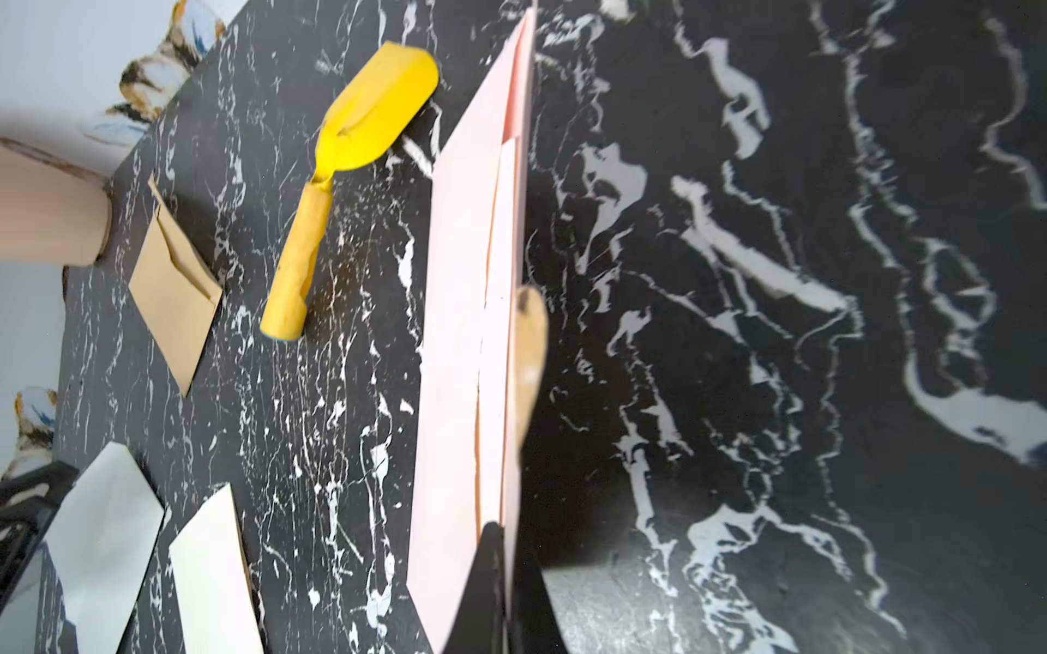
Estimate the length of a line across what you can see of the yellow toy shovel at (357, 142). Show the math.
Actual span ≈ 18.7 cm
Opposite edges: (262, 318), (409, 47)
Span in the image = sqrt((409 - 262)^2 + (318 - 47)^2) = 308 px
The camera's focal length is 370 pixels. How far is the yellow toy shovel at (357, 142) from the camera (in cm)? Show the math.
Distance from the camera = focal length * actual span / span in the image = 370 * 18.7 / 308 = 22.5 cm
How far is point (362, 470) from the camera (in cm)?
22.3
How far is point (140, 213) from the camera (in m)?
0.459
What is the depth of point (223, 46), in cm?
38.8
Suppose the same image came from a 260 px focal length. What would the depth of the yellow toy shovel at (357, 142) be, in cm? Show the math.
Distance from the camera = focal length * actual span / span in the image = 260 * 18.7 / 308 = 15.8 cm
